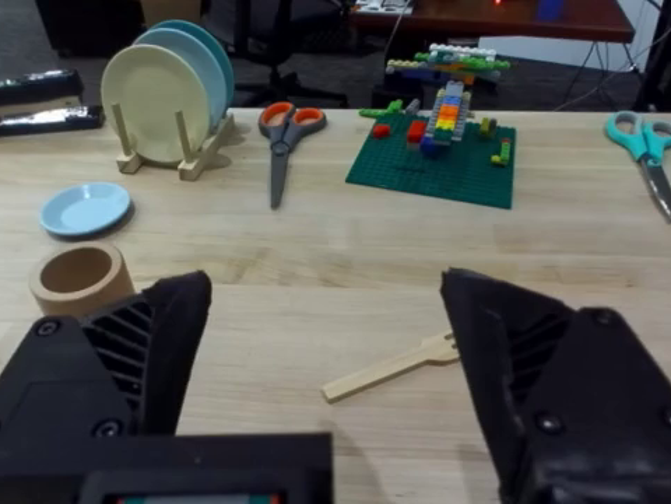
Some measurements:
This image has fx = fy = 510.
how much farther point (294,114) is than the fork near (394,368)	26cm
how much farther point (597,216) is than point (284,336)	10cm
how much farther point (414,115) is than point (436,139)	14cm
how much farther point (69,160) is than point (108,297)	22cm
